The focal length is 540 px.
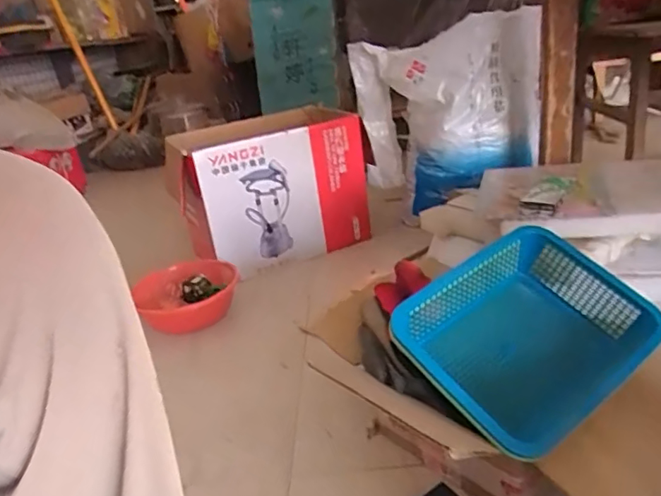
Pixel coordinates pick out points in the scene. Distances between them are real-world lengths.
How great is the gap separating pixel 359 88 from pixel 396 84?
12.2 centimetres

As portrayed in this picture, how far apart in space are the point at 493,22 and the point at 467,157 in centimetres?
30.8

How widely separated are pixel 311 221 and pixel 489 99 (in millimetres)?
513

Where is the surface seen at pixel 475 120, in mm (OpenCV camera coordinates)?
(334, -294, 1238)

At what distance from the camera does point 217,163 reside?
1204mm

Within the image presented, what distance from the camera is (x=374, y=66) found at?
1.328 m

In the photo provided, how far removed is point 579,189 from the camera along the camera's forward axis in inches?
37.26

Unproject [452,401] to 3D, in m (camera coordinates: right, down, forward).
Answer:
(0.132, 0.166, 0.580)

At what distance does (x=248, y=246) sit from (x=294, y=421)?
574 millimetres

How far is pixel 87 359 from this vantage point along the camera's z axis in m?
0.258

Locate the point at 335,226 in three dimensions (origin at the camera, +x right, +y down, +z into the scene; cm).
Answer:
(1.2, -5.6, 139.2)

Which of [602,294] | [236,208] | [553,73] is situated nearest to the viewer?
[602,294]

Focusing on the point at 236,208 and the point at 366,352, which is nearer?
the point at 366,352

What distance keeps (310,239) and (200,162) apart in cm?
33.7

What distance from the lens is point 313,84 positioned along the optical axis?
2.312 m

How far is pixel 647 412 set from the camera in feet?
2.014

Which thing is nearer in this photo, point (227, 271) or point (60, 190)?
point (60, 190)

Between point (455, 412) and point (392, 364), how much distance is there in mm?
100

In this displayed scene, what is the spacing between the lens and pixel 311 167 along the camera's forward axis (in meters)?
1.324

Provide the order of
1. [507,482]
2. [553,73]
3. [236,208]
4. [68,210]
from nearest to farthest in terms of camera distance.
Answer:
1. [68,210]
2. [507,482]
3. [553,73]
4. [236,208]

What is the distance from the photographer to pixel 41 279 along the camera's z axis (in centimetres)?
23.5

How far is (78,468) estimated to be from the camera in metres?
0.303

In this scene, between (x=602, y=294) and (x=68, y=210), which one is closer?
(x=68, y=210)
